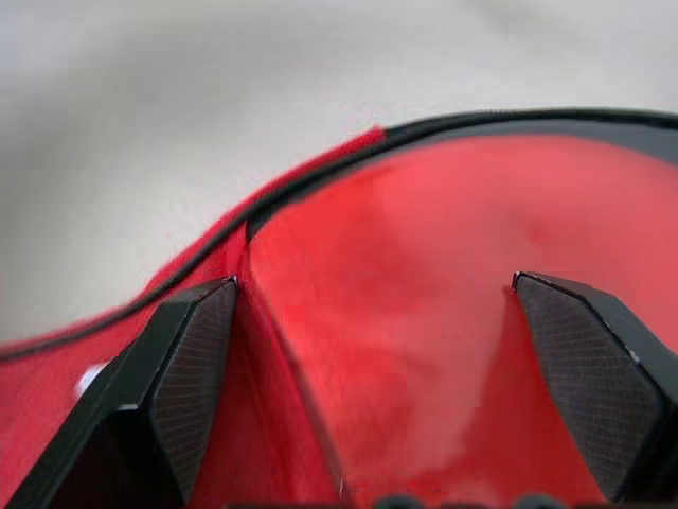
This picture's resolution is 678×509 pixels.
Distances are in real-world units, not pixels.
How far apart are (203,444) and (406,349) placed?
0.05 metres

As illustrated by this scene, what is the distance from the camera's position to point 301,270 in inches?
4.02

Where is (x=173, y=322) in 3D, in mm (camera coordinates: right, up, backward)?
(-28, -12, -72)

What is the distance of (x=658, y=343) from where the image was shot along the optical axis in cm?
6.5

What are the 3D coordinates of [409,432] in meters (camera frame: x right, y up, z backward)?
(0.016, -0.037, -0.087)

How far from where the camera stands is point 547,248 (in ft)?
0.36

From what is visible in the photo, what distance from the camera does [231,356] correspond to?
3.75 inches

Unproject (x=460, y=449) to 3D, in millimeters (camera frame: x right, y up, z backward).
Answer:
(26, -40, -85)

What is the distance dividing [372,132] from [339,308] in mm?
62

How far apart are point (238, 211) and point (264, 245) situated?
1.7cm

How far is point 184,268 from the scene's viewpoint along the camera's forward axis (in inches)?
4.23

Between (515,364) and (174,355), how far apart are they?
73 millimetres

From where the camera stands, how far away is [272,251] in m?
0.10

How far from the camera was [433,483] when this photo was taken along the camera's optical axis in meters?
0.08

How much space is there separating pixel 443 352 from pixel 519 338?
0.75 inches

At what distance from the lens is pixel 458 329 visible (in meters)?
0.10

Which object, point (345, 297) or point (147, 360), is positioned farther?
point (345, 297)

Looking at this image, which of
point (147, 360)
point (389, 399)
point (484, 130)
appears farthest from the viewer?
point (484, 130)

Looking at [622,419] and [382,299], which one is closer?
[622,419]

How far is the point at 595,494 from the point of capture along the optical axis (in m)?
0.08

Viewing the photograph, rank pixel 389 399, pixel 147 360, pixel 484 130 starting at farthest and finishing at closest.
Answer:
1. pixel 484 130
2. pixel 389 399
3. pixel 147 360

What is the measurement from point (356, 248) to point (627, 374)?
62mm
